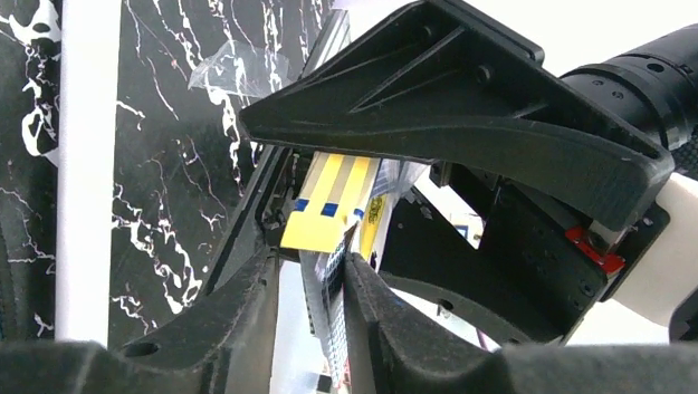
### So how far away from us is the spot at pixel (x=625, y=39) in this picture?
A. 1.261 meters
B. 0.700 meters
B

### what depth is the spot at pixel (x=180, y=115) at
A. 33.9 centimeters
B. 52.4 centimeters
A

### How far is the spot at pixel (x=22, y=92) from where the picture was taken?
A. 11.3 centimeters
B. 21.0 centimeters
B

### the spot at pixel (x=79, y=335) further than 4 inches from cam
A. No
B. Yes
B

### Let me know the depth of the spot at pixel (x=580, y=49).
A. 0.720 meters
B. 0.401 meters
A

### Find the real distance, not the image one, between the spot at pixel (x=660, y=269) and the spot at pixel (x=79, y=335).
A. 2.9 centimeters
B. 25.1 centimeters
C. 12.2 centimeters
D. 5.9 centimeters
B

